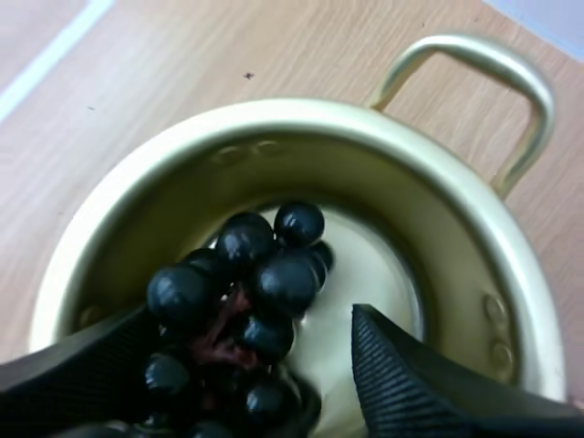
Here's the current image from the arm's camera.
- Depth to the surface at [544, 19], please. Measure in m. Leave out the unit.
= 0.193
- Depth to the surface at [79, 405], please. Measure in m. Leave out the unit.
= 0.076
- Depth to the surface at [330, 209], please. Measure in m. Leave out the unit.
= 0.179
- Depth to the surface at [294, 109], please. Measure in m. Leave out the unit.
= 0.118
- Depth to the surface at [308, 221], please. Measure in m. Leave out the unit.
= 0.131
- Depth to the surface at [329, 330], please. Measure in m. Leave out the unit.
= 0.177
